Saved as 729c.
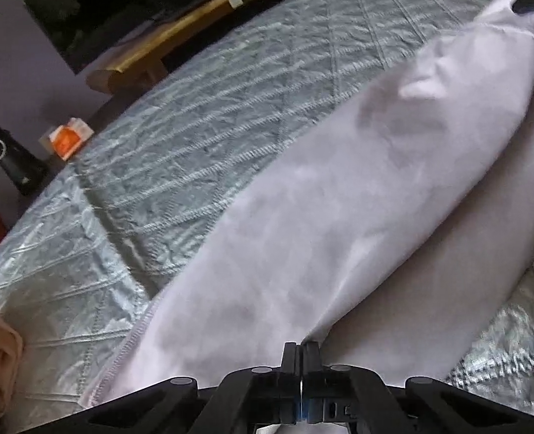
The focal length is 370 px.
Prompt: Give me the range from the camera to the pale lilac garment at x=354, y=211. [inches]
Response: Close to 7.3 in.

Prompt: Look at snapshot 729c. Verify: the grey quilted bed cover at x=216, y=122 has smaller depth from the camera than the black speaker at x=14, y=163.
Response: Yes.

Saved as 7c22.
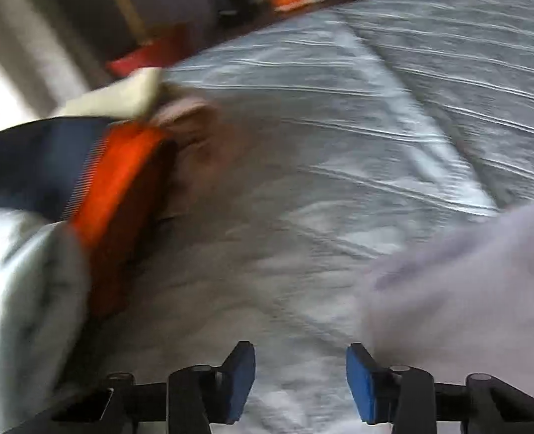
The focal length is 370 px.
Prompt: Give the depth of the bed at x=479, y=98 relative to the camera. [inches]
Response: Its depth is about 10.0 in.

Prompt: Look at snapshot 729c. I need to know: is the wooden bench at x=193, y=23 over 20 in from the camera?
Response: Yes.

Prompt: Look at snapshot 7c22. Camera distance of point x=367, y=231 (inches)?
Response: About 8.2 in from the camera.

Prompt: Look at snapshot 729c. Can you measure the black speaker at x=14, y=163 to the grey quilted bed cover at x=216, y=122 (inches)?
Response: It's about 38.1 in.

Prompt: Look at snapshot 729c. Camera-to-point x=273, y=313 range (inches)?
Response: Looks like 6.6 in.

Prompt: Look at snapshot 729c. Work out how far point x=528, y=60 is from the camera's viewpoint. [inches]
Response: Somewhere near 7.4 in.

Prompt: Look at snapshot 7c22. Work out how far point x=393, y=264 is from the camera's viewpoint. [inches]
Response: It's about 7.4 in away.

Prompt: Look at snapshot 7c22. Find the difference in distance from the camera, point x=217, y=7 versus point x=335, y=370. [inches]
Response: 34.2 in more distance.

